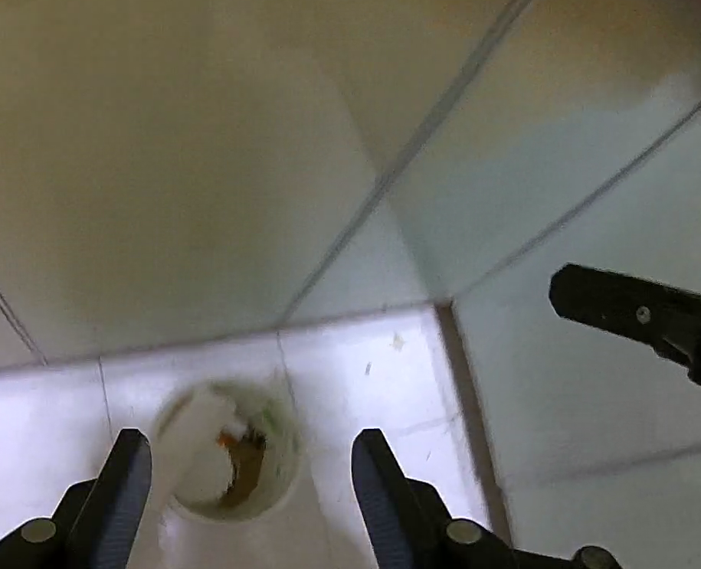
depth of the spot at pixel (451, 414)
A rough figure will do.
Roughly 84 cm

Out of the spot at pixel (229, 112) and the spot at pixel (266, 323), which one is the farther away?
The spot at pixel (266, 323)

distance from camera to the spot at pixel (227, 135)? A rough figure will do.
Roughly 27 cm

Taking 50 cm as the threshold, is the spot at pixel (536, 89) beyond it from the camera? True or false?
False

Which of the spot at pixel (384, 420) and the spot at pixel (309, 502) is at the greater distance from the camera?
The spot at pixel (384, 420)

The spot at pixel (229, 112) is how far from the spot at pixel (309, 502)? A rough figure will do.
Roughly 60 cm

